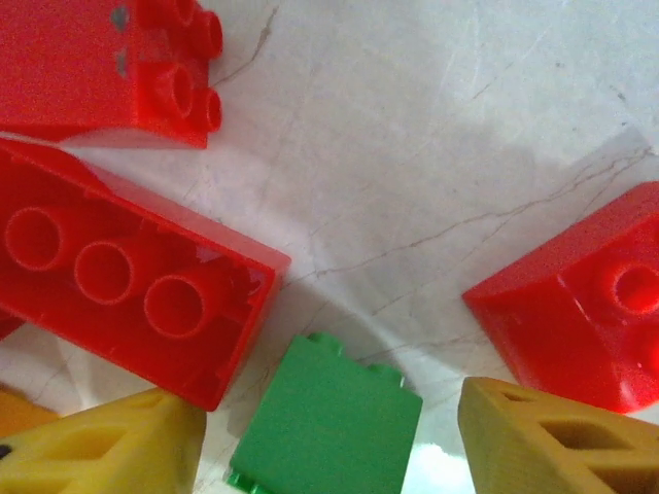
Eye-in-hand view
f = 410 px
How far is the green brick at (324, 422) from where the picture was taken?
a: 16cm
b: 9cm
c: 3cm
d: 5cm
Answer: b
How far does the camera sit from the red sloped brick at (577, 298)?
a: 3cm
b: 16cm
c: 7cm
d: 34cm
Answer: c
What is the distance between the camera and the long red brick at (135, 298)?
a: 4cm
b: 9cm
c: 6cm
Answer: b
